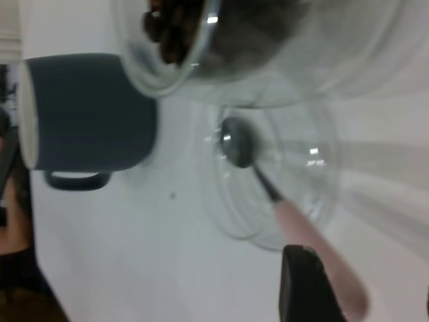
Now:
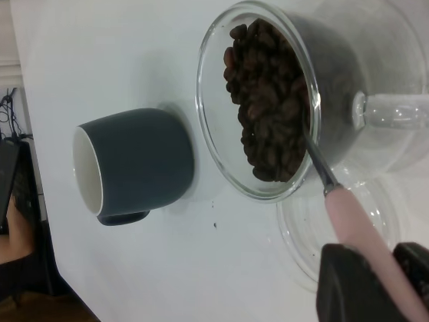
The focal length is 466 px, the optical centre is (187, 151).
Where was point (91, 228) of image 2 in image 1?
[66, 211]
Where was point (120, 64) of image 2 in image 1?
[98, 19]
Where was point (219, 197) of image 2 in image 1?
[178, 161]
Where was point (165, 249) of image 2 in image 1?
[126, 229]
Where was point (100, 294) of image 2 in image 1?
[68, 285]
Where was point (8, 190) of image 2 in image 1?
[4, 176]
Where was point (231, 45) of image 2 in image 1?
out of view
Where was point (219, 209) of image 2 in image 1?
[177, 176]
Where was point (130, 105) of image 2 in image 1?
hidden
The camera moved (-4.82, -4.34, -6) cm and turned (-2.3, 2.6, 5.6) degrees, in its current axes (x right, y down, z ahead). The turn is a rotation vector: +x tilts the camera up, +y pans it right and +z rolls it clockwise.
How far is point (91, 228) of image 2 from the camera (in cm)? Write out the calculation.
Same point in image 1: (66, 211)
Lens distortion: small
Corrected for the turn = (66, 211) rotated by (2.3, -2.6, -5.6) degrees = (49, 205)
Shift in x = 49 − 91 = -42 px
Pixels from centre = 49 − 187 = -138 px
Depth = (focal length × move right − pixels from centre × move ahead) ÷ shift = (466 × (-4.82) − (-138) × (-6)) ÷ (-42) = (-2246.12 − 828) ÷ (-42) = -3074.12 ÷ (-42) = 73.2 cm
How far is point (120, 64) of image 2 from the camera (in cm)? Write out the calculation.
Same point in image 1: (98, 19)
Lens distortion: small
Corrected for the turn = (98, 19) rotated by (2.3, -2.6, -5.6) degrees = (61, 8)
Shift in x = 61 − 120 = -59 px
Pixels from centre = 61 − 187 = -126 px
Depth = (focal length × move right − pixels from centre × move ahead) ÷ shift = (466 × (-4.82) − (-126) × (-6)) ÷ (-59) = (-2246.12 − 756) ÷ (-59) = -3002.12 ÷ (-59) = 50.9 cm
